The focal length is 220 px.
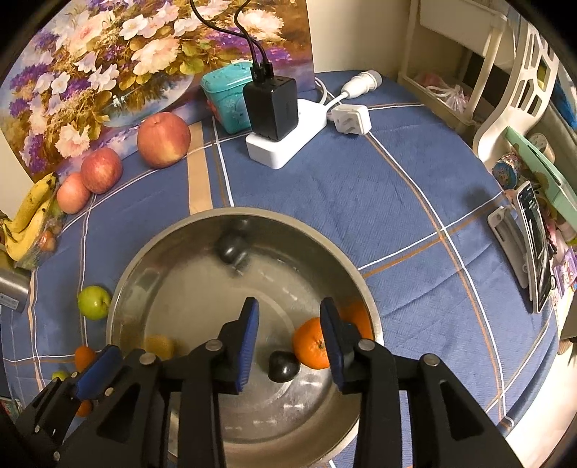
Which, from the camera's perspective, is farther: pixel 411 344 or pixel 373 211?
pixel 373 211

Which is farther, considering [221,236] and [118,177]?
[118,177]

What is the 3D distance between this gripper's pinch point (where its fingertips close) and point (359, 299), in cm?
5.3

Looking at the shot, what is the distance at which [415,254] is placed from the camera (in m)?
0.185

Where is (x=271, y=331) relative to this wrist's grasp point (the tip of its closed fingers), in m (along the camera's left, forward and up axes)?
(0.014, 0.042, -0.032)

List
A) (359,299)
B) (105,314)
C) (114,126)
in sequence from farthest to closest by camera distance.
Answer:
(114,126)
(105,314)
(359,299)

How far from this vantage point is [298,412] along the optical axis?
142 millimetres

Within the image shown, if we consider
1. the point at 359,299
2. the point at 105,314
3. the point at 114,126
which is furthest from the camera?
the point at 114,126

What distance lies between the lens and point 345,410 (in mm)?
125

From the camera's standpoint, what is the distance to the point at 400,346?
155 millimetres

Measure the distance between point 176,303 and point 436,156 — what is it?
362 millimetres

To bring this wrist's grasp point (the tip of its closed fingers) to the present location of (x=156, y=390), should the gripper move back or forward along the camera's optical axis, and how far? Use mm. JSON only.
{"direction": "back", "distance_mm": 77}

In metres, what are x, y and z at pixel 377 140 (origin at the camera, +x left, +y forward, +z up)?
(-0.120, 0.251, 0.143)

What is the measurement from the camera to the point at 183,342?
0.554ft

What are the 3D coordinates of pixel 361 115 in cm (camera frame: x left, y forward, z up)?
(-8.8, 21.8, 15.8)

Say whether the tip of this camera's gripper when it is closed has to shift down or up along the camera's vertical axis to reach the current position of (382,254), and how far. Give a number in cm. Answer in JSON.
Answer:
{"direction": "up", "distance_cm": 3.0}

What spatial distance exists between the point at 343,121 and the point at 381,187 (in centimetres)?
10.1

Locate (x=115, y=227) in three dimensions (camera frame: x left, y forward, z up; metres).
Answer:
(0.224, 0.223, 0.026)

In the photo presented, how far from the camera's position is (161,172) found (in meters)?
0.252

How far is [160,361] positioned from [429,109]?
49.3 centimetres

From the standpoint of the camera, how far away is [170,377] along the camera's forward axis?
0.063 meters

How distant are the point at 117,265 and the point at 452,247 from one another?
0.371m

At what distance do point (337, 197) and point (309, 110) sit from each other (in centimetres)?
12.7

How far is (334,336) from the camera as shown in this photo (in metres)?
0.082

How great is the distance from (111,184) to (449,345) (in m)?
0.471

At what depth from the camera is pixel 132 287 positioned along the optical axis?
0.166 m

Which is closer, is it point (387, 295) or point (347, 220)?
point (387, 295)
